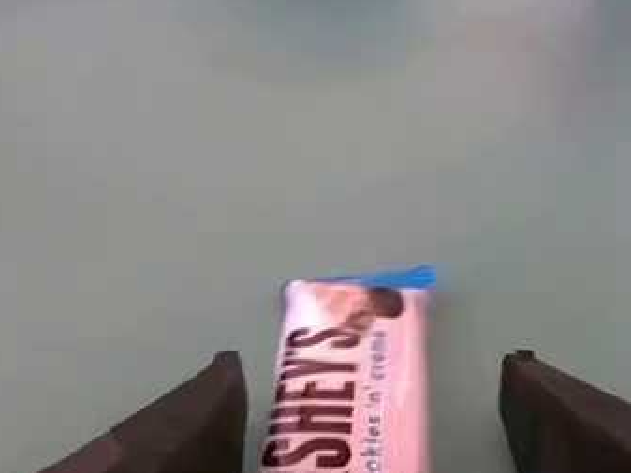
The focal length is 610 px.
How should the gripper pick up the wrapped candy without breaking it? Squeeze its sides gently.
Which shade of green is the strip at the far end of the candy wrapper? It's blue, not green.
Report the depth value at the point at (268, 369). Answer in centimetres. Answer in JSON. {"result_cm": 11.7}
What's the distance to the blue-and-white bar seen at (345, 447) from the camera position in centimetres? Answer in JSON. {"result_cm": 9.3}
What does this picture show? A Hershey's cookies 'n' creme bar lies on a plain grey-green surface between two dark gripper fingers.
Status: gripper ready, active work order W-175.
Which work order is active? The active work order is W-175.
